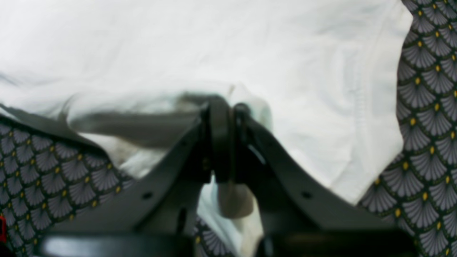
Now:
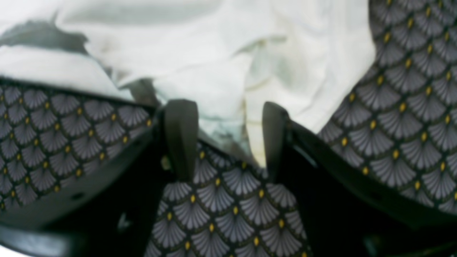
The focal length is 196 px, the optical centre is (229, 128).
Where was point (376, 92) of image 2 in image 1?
[401, 178]
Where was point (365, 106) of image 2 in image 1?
[390, 192]
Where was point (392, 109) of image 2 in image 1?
[417, 198]
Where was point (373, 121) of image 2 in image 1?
[398, 209]
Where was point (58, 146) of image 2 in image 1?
[81, 199]
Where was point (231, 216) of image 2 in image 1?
out of view
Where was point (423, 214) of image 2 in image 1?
on the gripper
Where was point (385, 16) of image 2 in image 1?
[409, 102]
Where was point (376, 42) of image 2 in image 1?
[401, 127]
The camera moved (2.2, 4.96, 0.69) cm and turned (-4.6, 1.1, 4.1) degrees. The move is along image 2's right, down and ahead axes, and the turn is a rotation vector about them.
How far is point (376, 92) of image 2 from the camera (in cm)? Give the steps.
In image 1: (401, 178)
Lens distortion: small
Without the rotation = (401, 178) rotated by (4.6, -1.1, -4.1) degrees = (395, 149)
Disparity in y = 149 - 92 = 57 px
Pixels from centre = 149 - 128 = 21 px
Depth = (focal length * move down - pixels from centre * move ahead) / disparity = (196 * 4.96 - 21 * 0.69) / 57 = (972.16 - 14.49) / 57 = 957.67 / 57 = 16.8 cm
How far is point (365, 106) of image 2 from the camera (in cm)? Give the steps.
In image 1: (390, 192)
Lens distortion: small
Without the rotation = (390, 192) rotated by (4.6, -1.1, -4.1) degrees = (384, 163)
Disparity in y = 163 - 106 = 57 px
Pixels from centre = 163 - 128 = 35 px
Depth = (focal length * move down - pixels from centre * move ahead) / disparity = (196 * 4.96 - 35 * 0.69) / 57 = (972.16 - 24.15) / 57 = 948.01 / 57 = 16.6 cm
